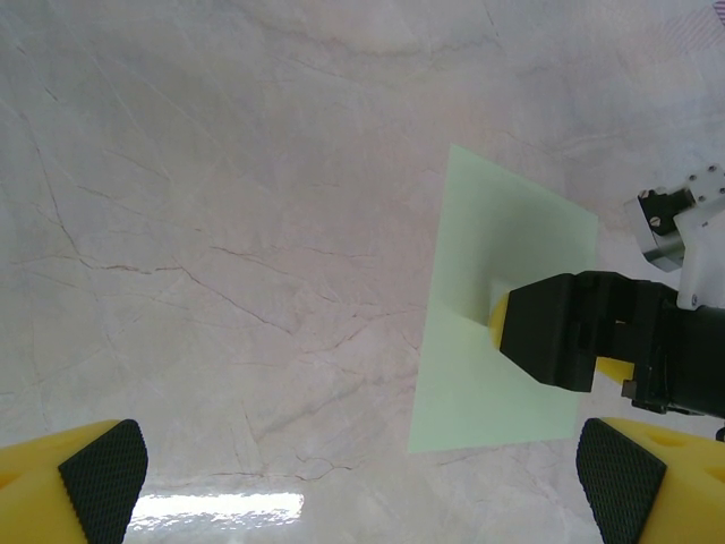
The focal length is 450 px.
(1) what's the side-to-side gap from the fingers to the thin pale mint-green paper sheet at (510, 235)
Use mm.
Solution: right 108
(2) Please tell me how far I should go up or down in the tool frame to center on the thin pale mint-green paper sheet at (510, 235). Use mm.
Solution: down 41
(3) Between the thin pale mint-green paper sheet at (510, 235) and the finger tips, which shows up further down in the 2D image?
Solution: the finger tips
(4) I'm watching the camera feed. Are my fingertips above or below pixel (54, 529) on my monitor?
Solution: above
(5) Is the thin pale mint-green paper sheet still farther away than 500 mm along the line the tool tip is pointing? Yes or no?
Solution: no
